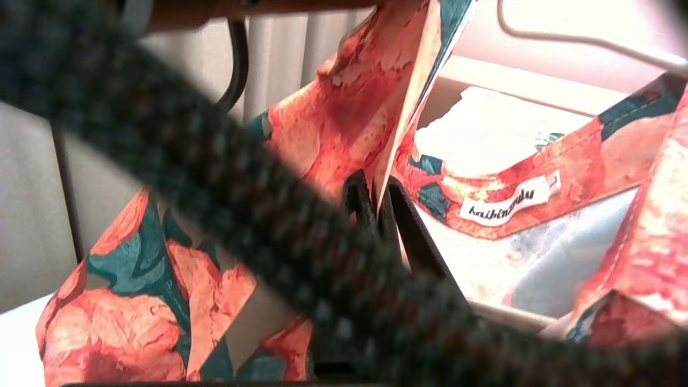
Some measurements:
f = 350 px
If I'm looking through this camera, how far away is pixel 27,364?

Depth: 42.4 centimetres.

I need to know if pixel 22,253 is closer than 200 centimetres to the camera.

Yes

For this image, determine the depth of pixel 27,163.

The camera is 85.1 centimetres from pixel 27,163.

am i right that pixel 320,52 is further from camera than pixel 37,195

Yes

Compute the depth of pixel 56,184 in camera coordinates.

90.6 centimetres.

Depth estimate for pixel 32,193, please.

It's about 86.5 centimetres away.

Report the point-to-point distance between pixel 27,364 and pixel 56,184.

Around 65.4 centimetres.

